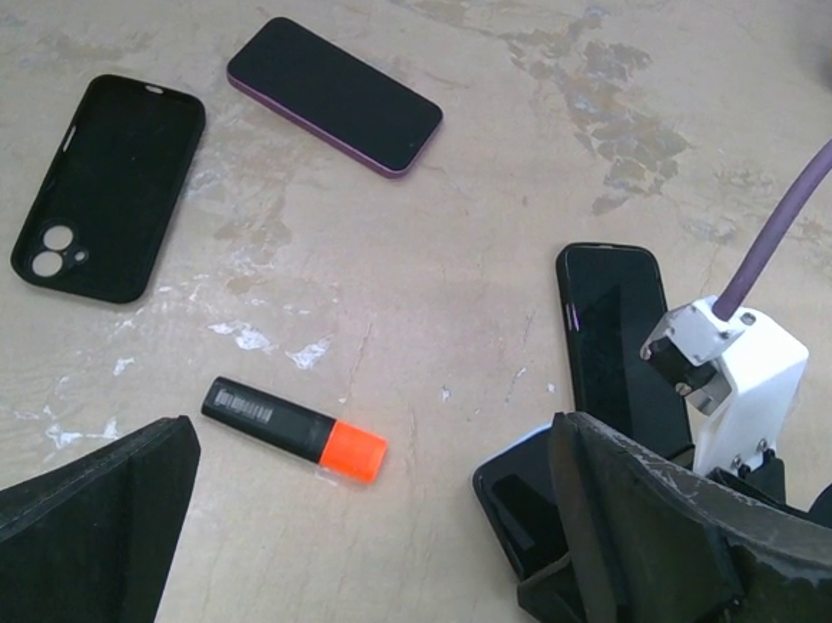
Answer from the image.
[INFO] tool tip to the phone @ <289, 68>: 35.8 cm.
[INFO] the marker @ <294, 428> L/R: Left.
